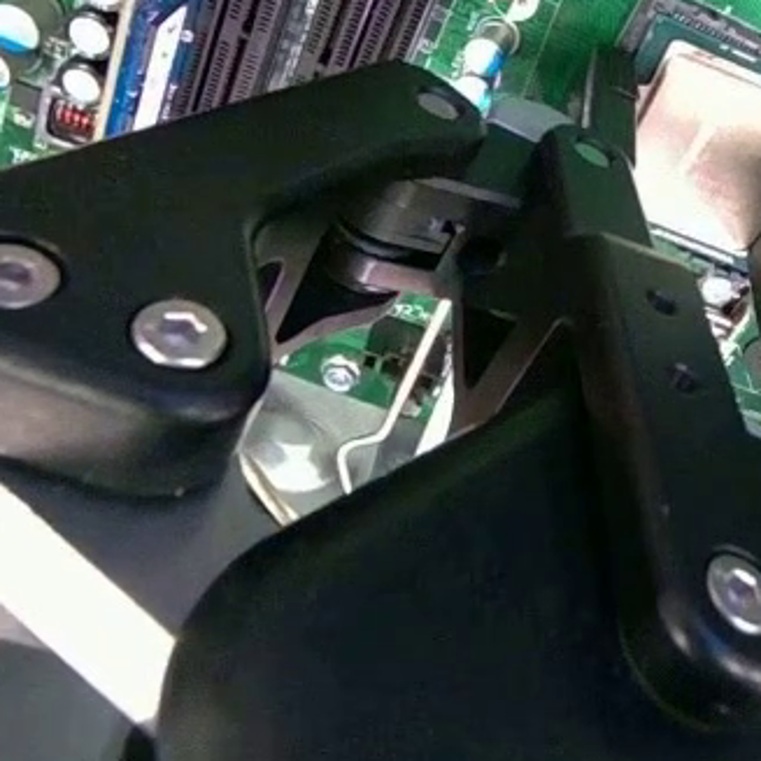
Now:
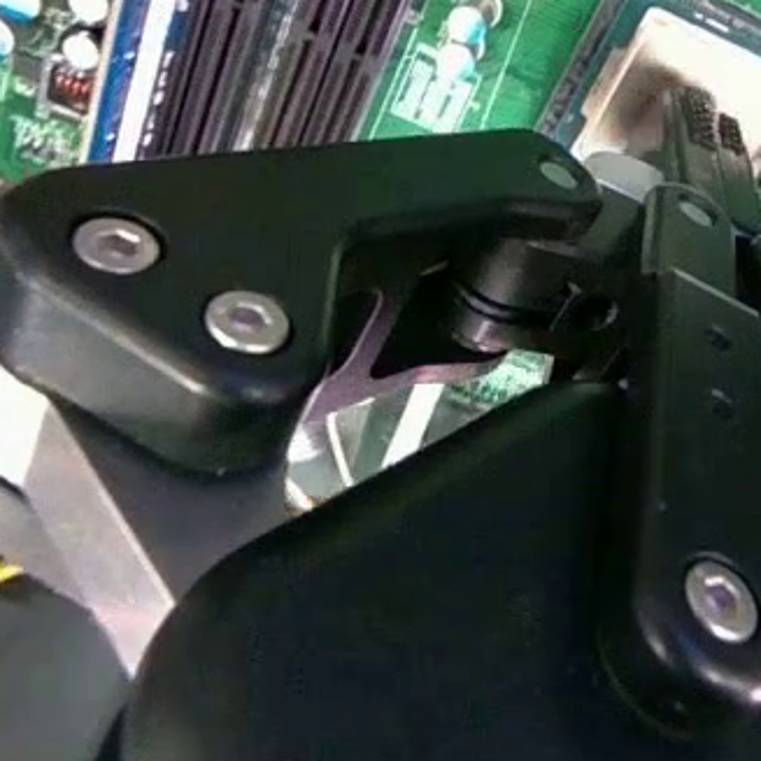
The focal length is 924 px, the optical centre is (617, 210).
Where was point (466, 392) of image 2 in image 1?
hidden
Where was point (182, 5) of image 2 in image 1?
[187, 36]
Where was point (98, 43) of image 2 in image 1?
[100, 77]
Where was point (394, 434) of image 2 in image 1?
hidden
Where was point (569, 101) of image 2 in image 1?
hidden
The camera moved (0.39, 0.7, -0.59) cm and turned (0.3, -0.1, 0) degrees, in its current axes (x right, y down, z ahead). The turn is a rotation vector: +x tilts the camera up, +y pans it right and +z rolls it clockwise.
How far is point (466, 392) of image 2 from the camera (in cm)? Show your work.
In image 1: hidden, so can't triangulate
Depth by eye ≈ 20.2 cm
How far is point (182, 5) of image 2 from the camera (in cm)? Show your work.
In image 1: (187, 36)
Lens distortion: small
Corrected for the turn = (187, 36) rotated by (-0.3, 0.1, 0) degrees = (189, 41)
Parallax in y = 41 − 5 = 36 px
Pixels from centre = 41 − 210 = -169 px
Depth = (focal length × move down − pixels from centre × move ahead) / parallax = (924 × 0.7 − (-169) × (-0.59)) / 36 = (646.8 − 99.71) / 36 = 547.09 / 36 = 15.2 cm
